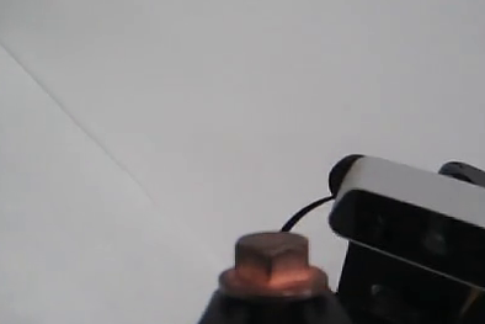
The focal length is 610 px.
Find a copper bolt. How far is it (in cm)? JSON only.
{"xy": [271, 260], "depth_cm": 10.7}
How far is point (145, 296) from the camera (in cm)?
60.0
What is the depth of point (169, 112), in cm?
76.0
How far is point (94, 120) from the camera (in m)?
0.783
